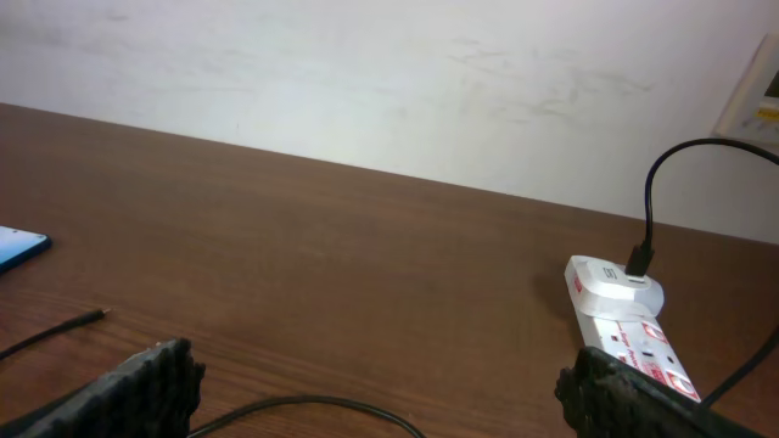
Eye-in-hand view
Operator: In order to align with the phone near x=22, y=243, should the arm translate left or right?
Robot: left
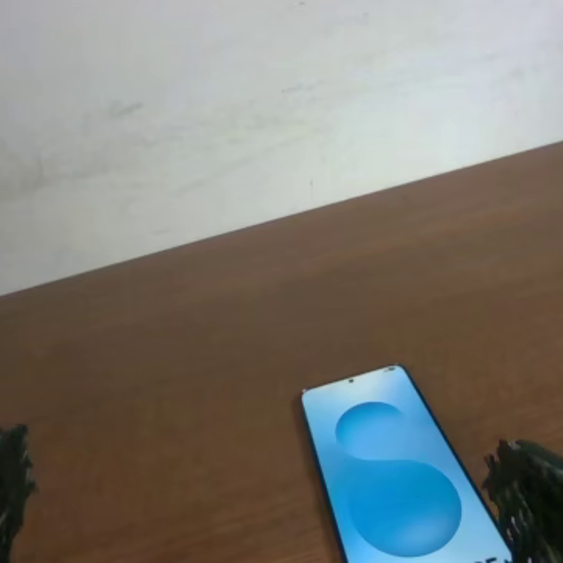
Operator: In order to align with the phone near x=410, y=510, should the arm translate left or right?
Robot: right
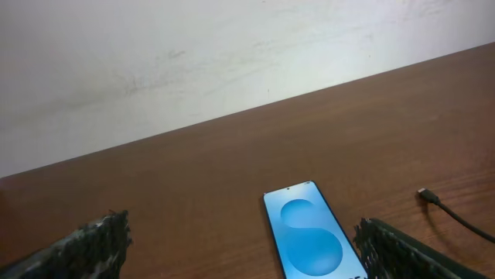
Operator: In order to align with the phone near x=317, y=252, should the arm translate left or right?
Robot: right
